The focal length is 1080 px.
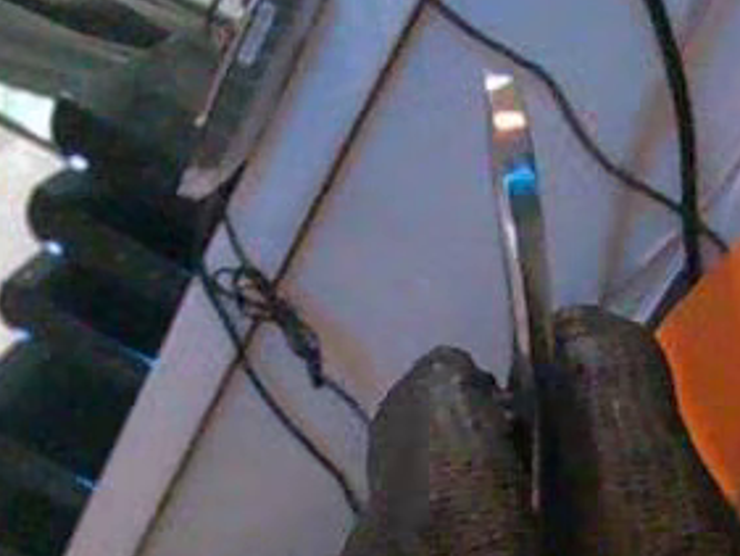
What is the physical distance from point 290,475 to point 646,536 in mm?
524

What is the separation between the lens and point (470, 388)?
0.279 feet

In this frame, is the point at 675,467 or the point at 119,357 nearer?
the point at 675,467

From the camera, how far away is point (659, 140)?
44.9cm

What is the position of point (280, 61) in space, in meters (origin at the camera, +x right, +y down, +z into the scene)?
(-0.036, -0.088, 0.441)

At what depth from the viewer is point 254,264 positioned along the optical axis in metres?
0.51

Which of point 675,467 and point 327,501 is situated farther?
point 327,501

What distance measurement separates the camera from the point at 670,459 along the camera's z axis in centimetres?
7.2

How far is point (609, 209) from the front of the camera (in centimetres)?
46.7

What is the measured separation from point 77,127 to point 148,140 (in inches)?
1.48

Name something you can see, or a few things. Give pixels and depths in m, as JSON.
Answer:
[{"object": "thin metal utensil", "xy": [509, 227], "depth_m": 0.088}]

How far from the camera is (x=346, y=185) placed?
0.50m

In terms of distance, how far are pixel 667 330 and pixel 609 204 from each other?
10.3cm

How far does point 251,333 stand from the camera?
53.1 centimetres

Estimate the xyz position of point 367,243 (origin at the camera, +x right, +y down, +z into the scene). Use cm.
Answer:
(-0.1, -1.5, 50.7)

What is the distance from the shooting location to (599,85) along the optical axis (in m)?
0.45

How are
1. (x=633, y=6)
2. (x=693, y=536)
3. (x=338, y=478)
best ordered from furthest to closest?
(x=338, y=478) → (x=633, y=6) → (x=693, y=536)

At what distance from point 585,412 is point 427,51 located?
396mm
